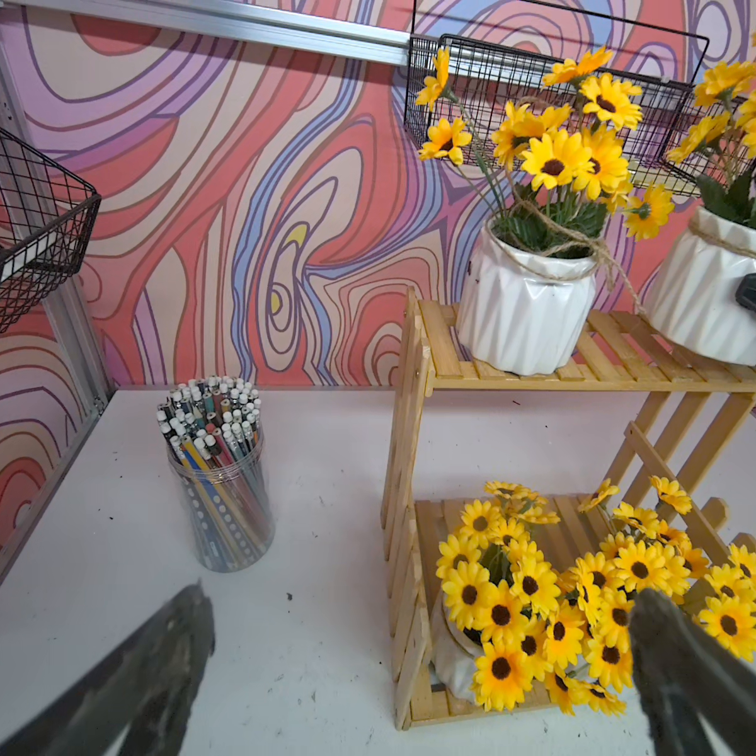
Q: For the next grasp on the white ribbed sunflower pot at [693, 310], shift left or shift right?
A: Right
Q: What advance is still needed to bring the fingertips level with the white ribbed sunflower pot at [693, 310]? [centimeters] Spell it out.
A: Twenty-two centimetres
